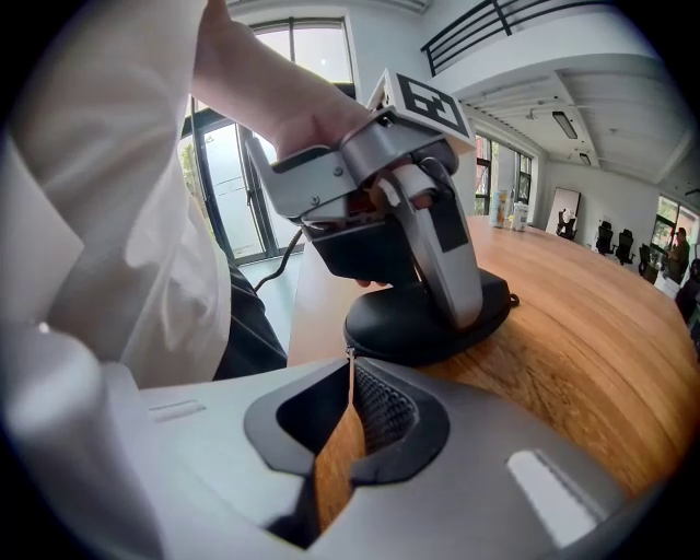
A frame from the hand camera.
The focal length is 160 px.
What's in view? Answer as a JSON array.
["wooden table", "hand-held gripper device", "black case-like object", "black-and-white marker", "person's arm", "white clothing", "windows", "office chairs", "railing", "containers"]
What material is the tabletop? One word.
Wood
Which one is farther, camera-wise: the spot seen at (410,322) or point (439,251)? Answer in a sentence.
The spot seen at (410,322) is more distant.
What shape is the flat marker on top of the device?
The black-and-white marker is square.
